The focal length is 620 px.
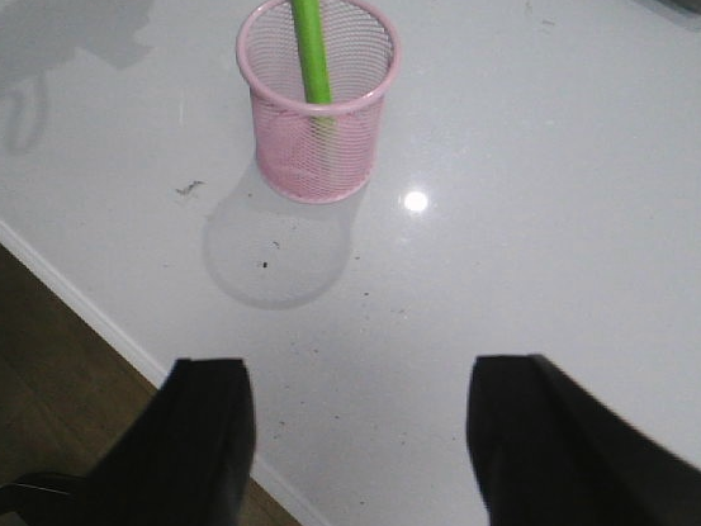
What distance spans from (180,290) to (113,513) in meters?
0.304

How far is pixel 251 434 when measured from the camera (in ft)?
0.379

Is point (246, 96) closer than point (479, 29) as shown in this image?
Yes

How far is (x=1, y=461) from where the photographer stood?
1.060 meters

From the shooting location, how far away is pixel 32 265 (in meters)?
0.376

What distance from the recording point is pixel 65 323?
1167 millimetres

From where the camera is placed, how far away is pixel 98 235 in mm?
386

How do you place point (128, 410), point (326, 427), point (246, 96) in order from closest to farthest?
point (326, 427) < point (246, 96) < point (128, 410)

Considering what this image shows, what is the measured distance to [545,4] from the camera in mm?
503

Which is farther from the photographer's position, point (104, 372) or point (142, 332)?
point (104, 372)

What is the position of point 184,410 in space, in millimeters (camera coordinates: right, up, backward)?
(-26, -23, -98)

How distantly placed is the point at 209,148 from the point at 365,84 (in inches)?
4.56

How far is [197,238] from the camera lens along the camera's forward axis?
38.9 cm

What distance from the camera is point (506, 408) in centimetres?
9.9

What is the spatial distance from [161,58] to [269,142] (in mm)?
148

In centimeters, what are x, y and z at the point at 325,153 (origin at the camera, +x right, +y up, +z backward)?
(-1.5, 6.3, -35.7)

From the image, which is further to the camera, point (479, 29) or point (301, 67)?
point (479, 29)

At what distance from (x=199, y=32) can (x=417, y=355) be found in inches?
11.50

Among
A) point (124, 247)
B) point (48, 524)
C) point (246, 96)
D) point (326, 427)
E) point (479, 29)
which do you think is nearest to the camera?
point (48, 524)

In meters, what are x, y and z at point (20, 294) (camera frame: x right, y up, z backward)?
(-0.623, -0.059, -1.188)

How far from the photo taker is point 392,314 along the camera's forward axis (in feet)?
1.232

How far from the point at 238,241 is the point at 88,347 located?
0.879 m
